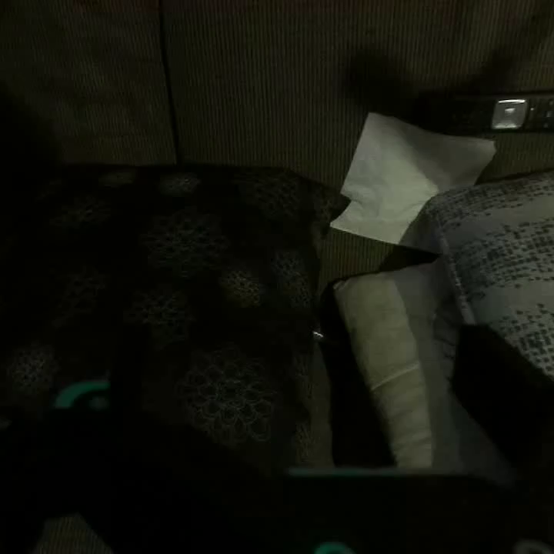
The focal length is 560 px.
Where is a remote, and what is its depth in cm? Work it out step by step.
Pixel: (544, 111)
Opposite edges: (498, 94), (499, 133)
Apparent size = √((499 - 498)² + (133 - 94)²) = 39 px
Actual size ≈ 4.6 cm
Depth = focal length · actual size / apparent size = 560 · 4.6 / 39 = 66.1 cm
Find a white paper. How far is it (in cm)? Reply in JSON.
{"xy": [398, 180], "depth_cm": 73.1}
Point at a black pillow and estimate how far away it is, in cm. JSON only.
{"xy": [185, 245], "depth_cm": 62.6}
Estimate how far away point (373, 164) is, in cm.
73.0
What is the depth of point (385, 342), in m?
0.699
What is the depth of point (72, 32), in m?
0.729
